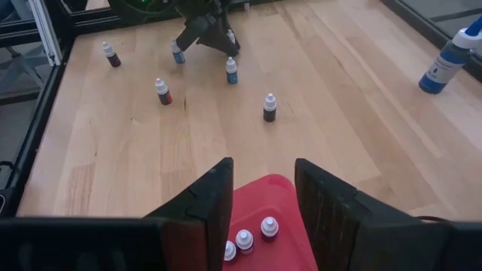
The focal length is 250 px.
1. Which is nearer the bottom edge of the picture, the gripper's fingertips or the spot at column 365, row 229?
the spot at column 365, row 229
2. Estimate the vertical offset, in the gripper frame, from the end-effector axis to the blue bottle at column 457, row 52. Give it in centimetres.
4.5 up
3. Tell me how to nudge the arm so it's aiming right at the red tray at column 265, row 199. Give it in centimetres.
1.7 right, then 10.9 down
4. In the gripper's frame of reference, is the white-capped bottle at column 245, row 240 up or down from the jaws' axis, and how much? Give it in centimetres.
12.2 down
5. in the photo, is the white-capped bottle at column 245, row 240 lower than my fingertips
yes
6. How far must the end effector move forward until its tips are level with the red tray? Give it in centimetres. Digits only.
13.8
